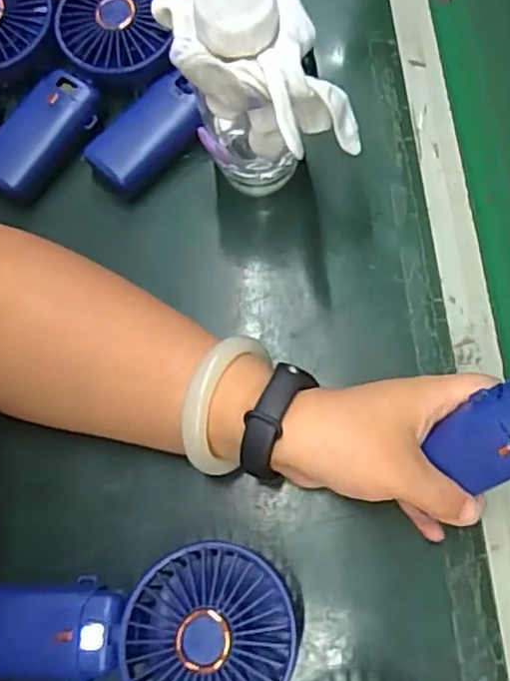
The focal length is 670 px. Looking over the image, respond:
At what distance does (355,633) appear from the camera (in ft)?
1.280

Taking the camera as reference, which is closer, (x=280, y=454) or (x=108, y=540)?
(x=280, y=454)

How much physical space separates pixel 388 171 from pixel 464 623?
11.18 inches

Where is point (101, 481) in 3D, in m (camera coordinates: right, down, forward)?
(-0.088, 0.081, 0.423)

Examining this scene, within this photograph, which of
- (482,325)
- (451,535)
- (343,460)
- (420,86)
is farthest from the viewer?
(420,86)

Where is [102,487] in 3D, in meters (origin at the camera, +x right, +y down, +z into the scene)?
(-0.087, 0.085, 0.421)

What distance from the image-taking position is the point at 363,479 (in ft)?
1.098

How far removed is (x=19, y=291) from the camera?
361 millimetres

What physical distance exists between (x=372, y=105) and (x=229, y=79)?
16.8 cm

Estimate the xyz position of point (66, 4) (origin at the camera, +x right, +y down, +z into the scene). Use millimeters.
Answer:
(-128, -232, 460)

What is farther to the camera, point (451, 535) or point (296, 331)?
point (296, 331)

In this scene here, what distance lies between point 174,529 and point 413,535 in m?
0.139

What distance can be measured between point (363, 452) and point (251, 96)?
191 mm

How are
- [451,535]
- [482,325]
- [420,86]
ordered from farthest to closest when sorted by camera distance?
[420,86]
[482,325]
[451,535]

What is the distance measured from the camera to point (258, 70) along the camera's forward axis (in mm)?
338

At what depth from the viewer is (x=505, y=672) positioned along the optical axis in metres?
0.374

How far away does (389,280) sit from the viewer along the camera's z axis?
1.428 feet

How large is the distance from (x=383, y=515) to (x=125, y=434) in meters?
0.155

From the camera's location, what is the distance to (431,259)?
43.6 centimetres

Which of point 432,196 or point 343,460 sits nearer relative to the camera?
point 343,460

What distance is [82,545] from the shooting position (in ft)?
1.343

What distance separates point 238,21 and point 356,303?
0.189 m

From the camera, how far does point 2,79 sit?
1.581ft
